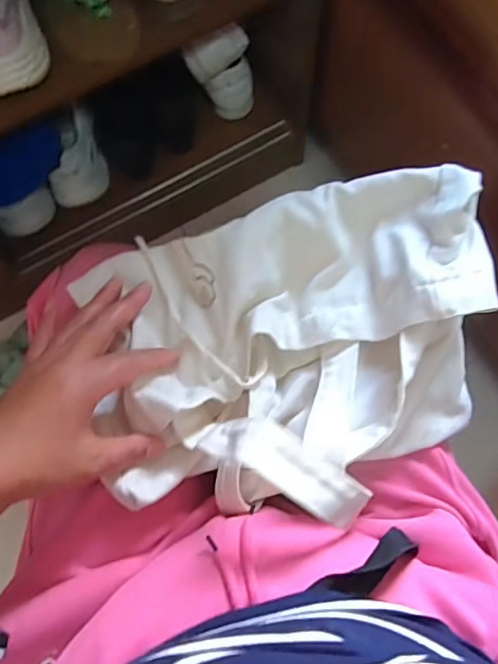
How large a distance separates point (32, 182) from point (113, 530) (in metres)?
0.546

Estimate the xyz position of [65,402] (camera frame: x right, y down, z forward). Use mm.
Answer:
(-115, 45, 344)

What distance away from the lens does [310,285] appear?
428 mm

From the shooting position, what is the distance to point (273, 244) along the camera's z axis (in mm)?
422

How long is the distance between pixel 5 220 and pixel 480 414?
80.3cm

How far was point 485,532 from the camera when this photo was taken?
391 millimetres

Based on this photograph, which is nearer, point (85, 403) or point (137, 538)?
point (85, 403)

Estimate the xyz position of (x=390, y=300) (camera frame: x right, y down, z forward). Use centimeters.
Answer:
(10.3, -2.2, 39.1)

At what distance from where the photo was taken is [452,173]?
1.261 ft

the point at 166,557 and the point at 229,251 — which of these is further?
the point at 229,251

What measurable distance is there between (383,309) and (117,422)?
0.216 m

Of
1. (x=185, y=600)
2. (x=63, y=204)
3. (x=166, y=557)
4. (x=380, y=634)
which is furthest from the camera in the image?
(x=63, y=204)

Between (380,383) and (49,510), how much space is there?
26.6 centimetres

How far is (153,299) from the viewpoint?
0.438m

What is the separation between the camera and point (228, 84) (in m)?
0.831

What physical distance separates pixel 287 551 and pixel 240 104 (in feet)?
2.358

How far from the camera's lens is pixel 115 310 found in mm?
401

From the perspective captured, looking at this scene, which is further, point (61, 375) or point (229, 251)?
point (229, 251)

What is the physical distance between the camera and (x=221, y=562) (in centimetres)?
33.9

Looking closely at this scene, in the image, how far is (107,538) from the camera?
0.398 m

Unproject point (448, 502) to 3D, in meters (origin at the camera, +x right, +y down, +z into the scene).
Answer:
(0.148, 0.127, 0.392)

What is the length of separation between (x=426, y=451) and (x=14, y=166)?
63.2cm

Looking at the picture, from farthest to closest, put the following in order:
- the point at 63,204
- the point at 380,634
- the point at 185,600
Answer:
1. the point at 63,204
2. the point at 185,600
3. the point at 380,634
